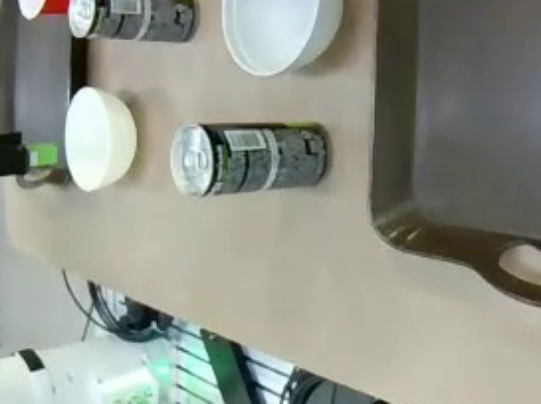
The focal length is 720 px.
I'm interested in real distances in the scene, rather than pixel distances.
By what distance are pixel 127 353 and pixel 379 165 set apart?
2.261 ft

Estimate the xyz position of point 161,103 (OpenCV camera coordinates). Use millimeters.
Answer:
(-115, -103, 746)

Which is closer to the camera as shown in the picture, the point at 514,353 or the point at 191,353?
the point at 514,353

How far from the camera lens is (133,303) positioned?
105.3cm

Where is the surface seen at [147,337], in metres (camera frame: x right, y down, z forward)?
(-0.185, 0.200, 1.049)

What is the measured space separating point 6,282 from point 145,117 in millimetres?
3519

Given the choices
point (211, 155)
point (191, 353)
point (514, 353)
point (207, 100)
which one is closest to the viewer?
point (514, 353)

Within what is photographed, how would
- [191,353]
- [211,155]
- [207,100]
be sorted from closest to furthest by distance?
[211,155], [207,100], [191,353]

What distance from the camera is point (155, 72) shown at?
75.1cm

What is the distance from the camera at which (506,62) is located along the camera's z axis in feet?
1.40

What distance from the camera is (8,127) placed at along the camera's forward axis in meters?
1.08

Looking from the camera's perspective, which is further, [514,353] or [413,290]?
[413,290]

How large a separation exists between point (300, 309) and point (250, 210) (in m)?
0.10

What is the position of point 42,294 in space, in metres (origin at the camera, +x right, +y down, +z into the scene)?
(-1.184, 0.464, 3.586)

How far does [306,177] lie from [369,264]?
83 millimetres

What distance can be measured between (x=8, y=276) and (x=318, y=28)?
3814mm

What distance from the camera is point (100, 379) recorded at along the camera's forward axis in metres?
1.02

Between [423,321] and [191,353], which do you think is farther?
[191,353]

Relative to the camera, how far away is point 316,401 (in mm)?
792

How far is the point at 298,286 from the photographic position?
1.970ft

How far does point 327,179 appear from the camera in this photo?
564mm

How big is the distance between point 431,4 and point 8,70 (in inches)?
31.39

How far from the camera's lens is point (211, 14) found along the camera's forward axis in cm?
67.1
